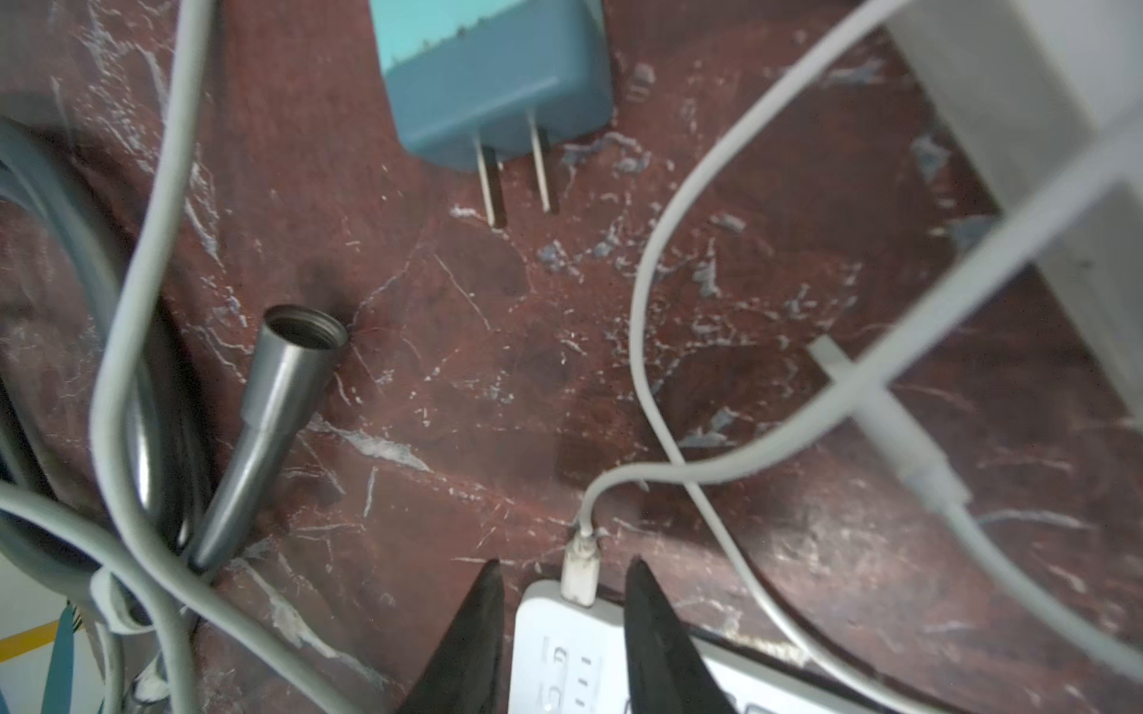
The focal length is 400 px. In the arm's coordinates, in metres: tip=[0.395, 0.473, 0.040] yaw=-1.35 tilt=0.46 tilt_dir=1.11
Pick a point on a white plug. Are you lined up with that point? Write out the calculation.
White plug: at (578, 572)
Where the gripper would land: (589, 531)
Gap right in the picture ≈ -0.002 m
Gap up in the picture ≈ -0.010 m
Picture right, in the arm's axes = (cos(yaw), sin(yaw)) = (cos(-1.35), sin(-1.35)) = (0.219, -0.976)
Picture up, in the arm's axes = (-sin(yaw), cos(yaw)) = (0.976, 0.219)
Move = gap right × picture right + gap up × picture up = -0.002 × (0.219, -0.976) + (-0.010) × (0.976, 0.219) = (-0.010, 0.000) m
New position = tip + move = (0.395, 0.473) + (-0.010, 0.000) = (0.385, 0.473) m
Distance to move = √((-0.010)² + 0.000²) = 0.010 m
Lined up (within 0.02 m)? 0.010 < 0.02, so yes
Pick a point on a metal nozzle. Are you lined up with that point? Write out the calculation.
Metal nozzle: at (272, 420)
Where the gripper would land: (589, 531)
Gap right in the picture ≈ -0.094 m
Gap up in the picture ≈ 0.026 m
Picture right, in the arm's axes = (cos(yaw), sin(yaw)) = (cos(-1.35), sin(-1.35)) = (0.219, -0.976)
Picture up, in the arm's axes = (-sin(yaw), cos(yaw)) = (0.976, 0.219)
Move = gap right × picture right + gap up × picture up = -0.094 × (0.219, -0.976) + 0.026 × (0.976, 0.219) = (0.005, 0.097) m
New position = tip + move = (0.395, 0.473) + (0.005, 0.097) = (0.400, 0.570) m
Distance to move = √(0.005² + 0.097²) = 0.097 m
Lined up (within 0.02 m)? 0.097 ≥ 0.02, so no
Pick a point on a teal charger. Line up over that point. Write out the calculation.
Teal charger: at (495, 81)
Where the gripper would land: (589, 531)
Gap right in the picture ≈ -0.010 m
Gap up in the picture ≈ 0.099 m
Picture right, in the arm's axes = (cos(yaw), sin(yaw)) = (cos(-1.35), sin(-1.35)) = (0.219, -0.976)
Picture up, in the arm's axes = (-sin(yaw), cos(yaw)) = (0.976, 0.219)
Move = gap right × picture right + gap up × picture up = -0.010 × (0.219, -0.976) + 0.099 × (0.976, 0.219) = (0.094, 0.031) m
New position = tip + move = (0.395, 0.473) + (0.094, 0.031) = (0.489, 0.504) m
Distance to move = √(0.094² + 0.031²) = 0.099 m
Already lined up (within 0.02 m)? 0.099 ≥ 0.02, so no
